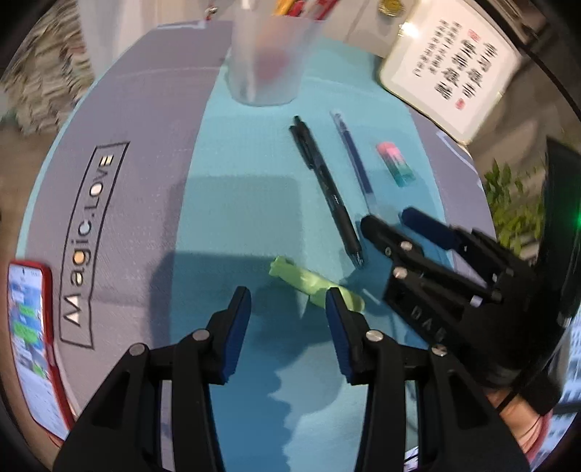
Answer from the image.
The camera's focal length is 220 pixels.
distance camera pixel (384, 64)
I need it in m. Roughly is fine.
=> 0.22
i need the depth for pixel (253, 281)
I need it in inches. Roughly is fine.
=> 5
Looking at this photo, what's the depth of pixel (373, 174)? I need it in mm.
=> 188
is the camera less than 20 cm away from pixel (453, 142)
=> nope
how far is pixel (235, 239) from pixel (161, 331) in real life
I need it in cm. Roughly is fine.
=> 8
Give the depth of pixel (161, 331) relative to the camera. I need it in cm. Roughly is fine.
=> 11
